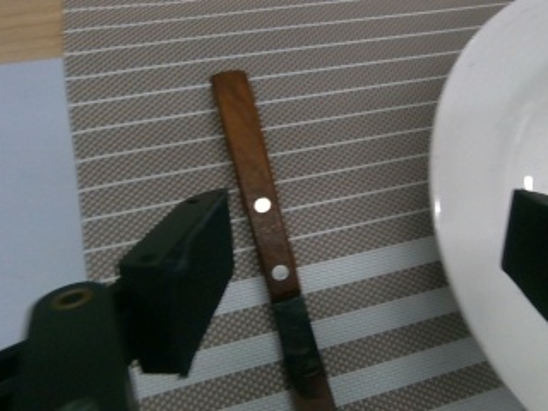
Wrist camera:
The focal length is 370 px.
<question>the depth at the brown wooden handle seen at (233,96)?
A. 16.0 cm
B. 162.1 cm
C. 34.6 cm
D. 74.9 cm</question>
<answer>A. 16.0 cm</answer>
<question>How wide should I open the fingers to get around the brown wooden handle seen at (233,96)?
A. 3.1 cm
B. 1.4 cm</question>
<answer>B. 1.4 cm</answer>
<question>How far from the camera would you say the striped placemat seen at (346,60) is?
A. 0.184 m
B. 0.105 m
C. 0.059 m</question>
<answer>A. 0.184 m</answer>
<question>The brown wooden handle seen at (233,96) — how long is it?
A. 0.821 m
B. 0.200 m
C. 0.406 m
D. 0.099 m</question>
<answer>D. 0.099 m</answer>
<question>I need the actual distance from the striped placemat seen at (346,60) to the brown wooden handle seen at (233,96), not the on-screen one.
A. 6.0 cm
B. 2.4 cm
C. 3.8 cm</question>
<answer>A. 6.0 cm</answer>
